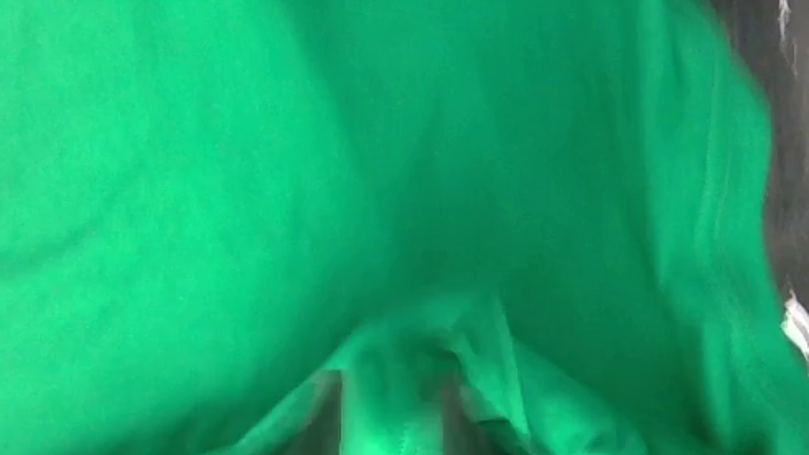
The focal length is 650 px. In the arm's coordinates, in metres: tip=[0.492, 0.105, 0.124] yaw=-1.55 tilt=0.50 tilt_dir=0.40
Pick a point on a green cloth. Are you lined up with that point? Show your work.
Green cloth: pixel (205, 154)
Going straight down, the gripper lands at: (450, 240)
Offset right in the picture ≈ -0.097 m
Offset up in the picture ≈ 0.031 m
Picture right, in the arm's axes = (cos(yaw), sin(yaw)) = (cos(-1.55), sin(-1.55)) = (0.021, -1.000)
Picture up, in the arm's axes = (-sin(yaw), cos(yaw)) = (1.000, 0.021)
Move = offset right * picture right + offset up * picture up = -0.097 * (0.021, -1.000) + 0.031 * (1.000, 0.021) = (0.029, 0.098) m
Target = tip + move = (0.492, 0.105) + (0.029, 0.098) = (0.521, 0.203) m
Distance to move = sqrt(0.029^2 + 0.098^2) = 0.102 m
Lined up (within 0.02 m)? 0.102 >= 0.02, so no
